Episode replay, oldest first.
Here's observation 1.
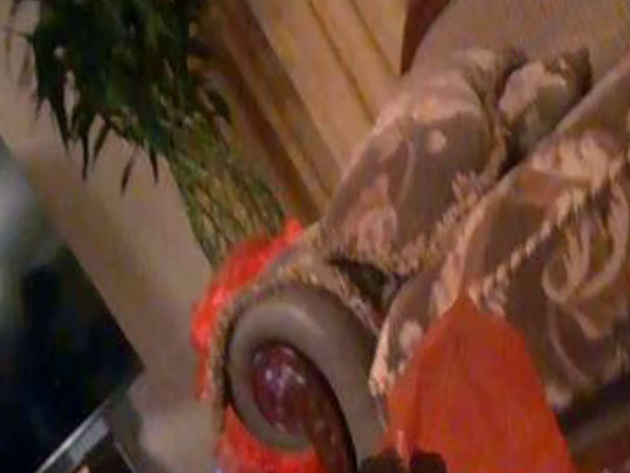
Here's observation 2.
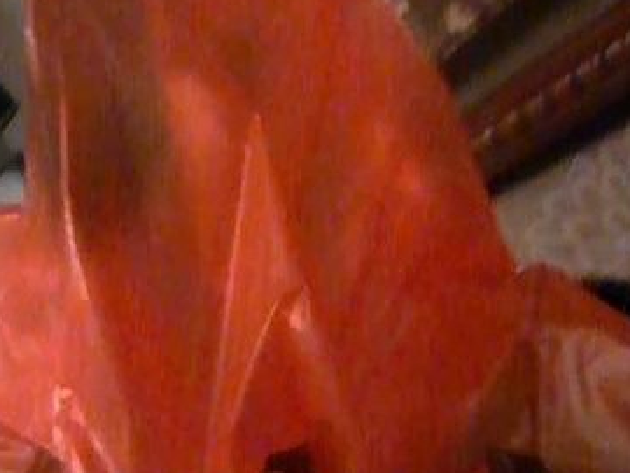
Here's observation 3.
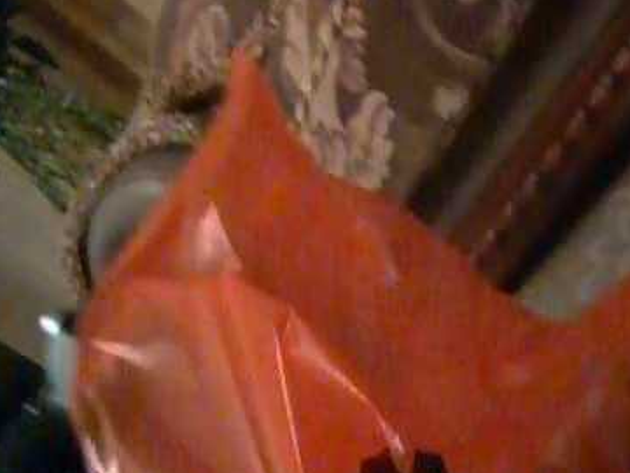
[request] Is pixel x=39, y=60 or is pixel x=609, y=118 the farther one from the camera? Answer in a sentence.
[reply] Pixel x=39, y=60, it's more distant.
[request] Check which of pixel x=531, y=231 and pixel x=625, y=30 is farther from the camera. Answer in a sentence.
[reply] Pixel x=531, y=231 lies farther out.
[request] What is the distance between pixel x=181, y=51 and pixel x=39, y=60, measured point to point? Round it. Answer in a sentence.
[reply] I get 1.4 m.
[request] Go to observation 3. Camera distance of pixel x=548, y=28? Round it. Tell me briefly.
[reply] Looks like 0.6 m.
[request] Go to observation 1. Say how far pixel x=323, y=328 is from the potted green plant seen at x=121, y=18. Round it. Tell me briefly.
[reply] Roughly 1.3 m in a straight line.
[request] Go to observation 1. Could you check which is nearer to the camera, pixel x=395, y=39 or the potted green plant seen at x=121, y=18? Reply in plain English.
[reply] The potted green plant seen at x=121, y=18, by the look of it.
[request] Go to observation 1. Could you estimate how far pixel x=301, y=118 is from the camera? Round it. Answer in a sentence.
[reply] It's roughly 2.6 m from the lens.
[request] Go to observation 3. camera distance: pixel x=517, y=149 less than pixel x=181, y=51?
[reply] Yes.
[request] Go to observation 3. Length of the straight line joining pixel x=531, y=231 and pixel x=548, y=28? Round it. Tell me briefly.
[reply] ~0.2 m
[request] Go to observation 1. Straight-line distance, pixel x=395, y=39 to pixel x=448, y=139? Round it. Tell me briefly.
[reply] 1.5 m or so.
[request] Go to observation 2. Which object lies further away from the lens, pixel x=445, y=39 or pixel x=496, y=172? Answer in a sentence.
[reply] That would be pixel x=496, y=172.
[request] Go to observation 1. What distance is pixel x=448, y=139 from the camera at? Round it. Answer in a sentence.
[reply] I'd say 0.9 m.
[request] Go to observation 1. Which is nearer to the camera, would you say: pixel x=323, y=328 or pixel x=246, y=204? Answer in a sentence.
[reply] Pixel x=323, y=328 is closest.
